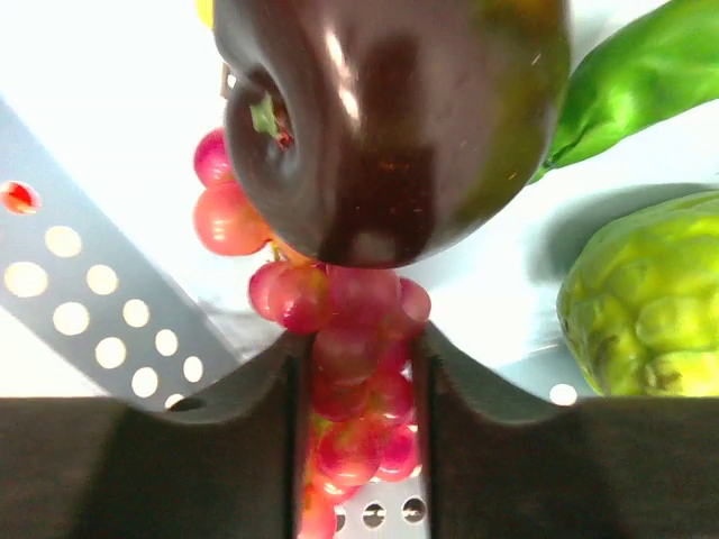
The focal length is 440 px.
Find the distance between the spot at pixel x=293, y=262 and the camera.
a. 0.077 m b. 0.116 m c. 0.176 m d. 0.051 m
b
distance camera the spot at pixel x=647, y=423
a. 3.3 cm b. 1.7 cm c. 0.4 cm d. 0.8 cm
a
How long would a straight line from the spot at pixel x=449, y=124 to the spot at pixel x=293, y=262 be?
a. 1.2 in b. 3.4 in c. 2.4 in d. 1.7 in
c
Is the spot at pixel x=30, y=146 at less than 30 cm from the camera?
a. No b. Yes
b
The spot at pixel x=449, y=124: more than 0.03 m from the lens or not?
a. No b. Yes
b
